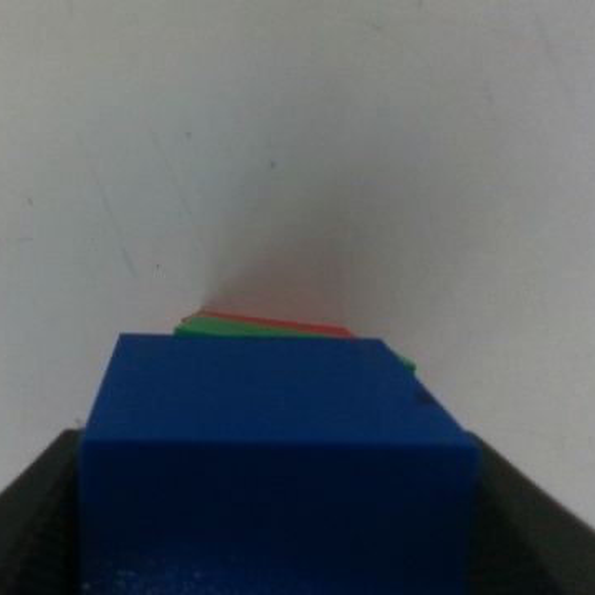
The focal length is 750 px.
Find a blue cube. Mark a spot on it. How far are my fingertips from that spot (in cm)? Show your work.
Where the fingertips would meet: pixel (253, 502), depth ≈ 11.9 cm
Blue cube: pixel (278, 460), depth ≈ 11.3 cm
Ahead = object depth − fingertip depth = 11.3 − 11.9 = -0.6 cm
Right of the fingertips ≈ 0.3 cm
Down from the fingertips ≈ -0.8 cm
Total distance = √(ahead² + right² + down²) = √((-0.6)² + 0.3² + (-0.8)²) = 1.0 cm
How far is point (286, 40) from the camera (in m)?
0.247
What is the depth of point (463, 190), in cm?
24.6
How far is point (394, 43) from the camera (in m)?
0.247
